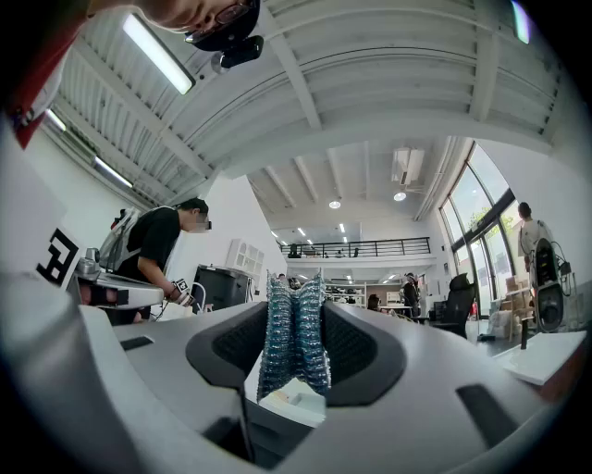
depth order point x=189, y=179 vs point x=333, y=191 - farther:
point x=333, y=191
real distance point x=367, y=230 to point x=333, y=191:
2.1 metres
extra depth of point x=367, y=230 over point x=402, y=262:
0.9 metres
